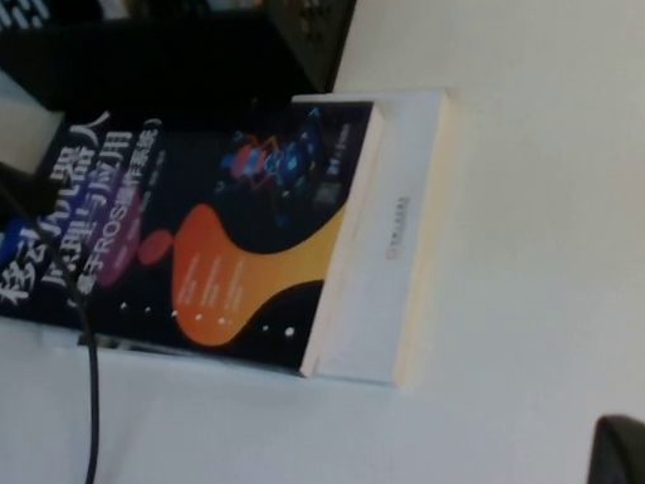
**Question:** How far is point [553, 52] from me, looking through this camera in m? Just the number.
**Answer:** 0.462

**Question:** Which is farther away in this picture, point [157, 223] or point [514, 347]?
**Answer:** point [157, 223]

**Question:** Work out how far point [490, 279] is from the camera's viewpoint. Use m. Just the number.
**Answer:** 0.402

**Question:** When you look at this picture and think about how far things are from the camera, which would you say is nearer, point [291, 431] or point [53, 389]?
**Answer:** point [291, 431]

